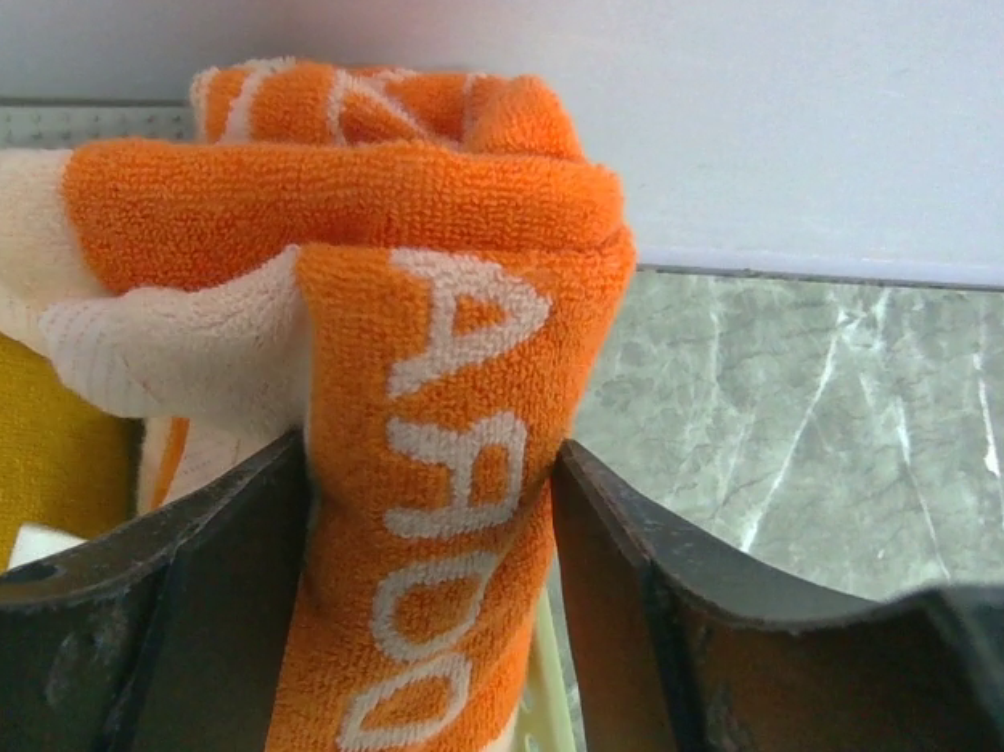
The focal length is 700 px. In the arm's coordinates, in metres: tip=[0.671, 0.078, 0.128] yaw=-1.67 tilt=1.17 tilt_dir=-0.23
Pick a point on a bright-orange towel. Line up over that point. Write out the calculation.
Bright-orange towel: at (346, 270)
Where the gripper would land: (432, 452)
Error right in the picture ≈ -0.026 m
Error up in the picture ≈ 0.021 m
Picture right, in the arm's axes = (cos(yaw), sin(yaw)) = (cos(-1.67), sin(-1.67)) = (-0.099, -0.995)
Picture up, in the arm's axes = (-sin(yaw), cos(yaw)) = (0.995, -0.099)
Move = error right × picture right + error up × picture up = -0.026 × (-0.099, -0.995) + 0.021 × (0.995, -0.099) = (0.023, 0.024) m
Goal = tip + move = (0.671, 0.078) + (0.023, 0.024) = (0.694, 0.102) m
Distance to move = √(0.023² + 0.024²) = 0.033 m
Lined up already (within 0.02 m)? 0.033 ≥ 0.02, so no
